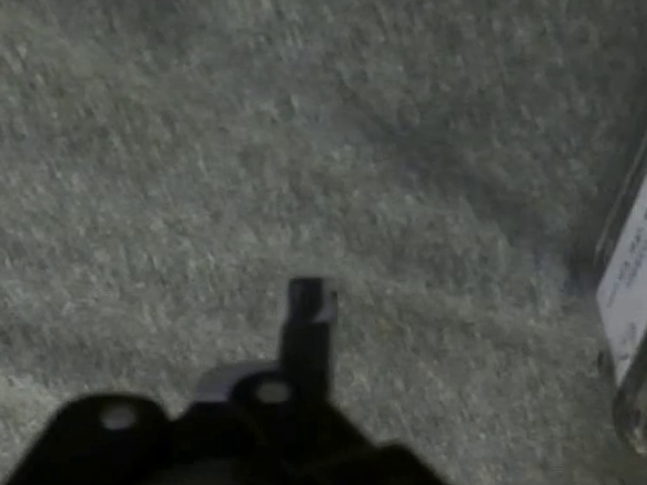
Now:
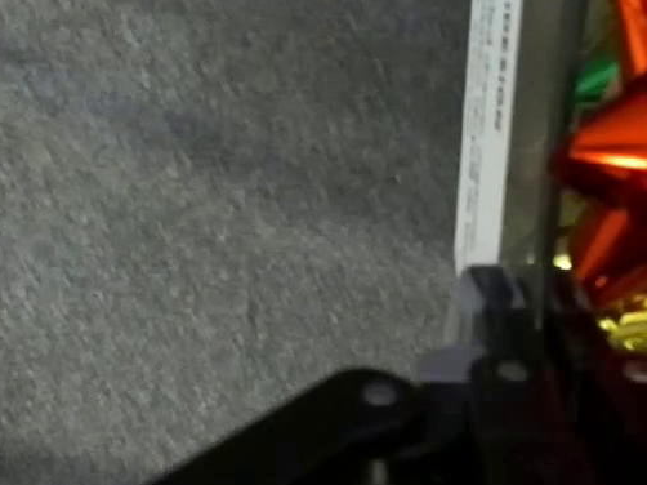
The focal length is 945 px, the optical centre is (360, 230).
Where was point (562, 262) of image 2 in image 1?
moved
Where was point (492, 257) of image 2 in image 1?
moved
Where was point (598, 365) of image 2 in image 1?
on the gripper
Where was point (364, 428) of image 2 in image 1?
on the gripper
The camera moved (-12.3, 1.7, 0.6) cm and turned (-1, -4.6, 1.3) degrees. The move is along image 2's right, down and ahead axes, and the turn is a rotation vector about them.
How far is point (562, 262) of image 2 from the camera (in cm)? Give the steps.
Same point in image 1: it moved, so can't triangulate
Depth ~ 16.0 cm
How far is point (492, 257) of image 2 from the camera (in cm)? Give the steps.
Same point in image 1: it moved, so can't triangulate
Depth ~ 16.7 cm
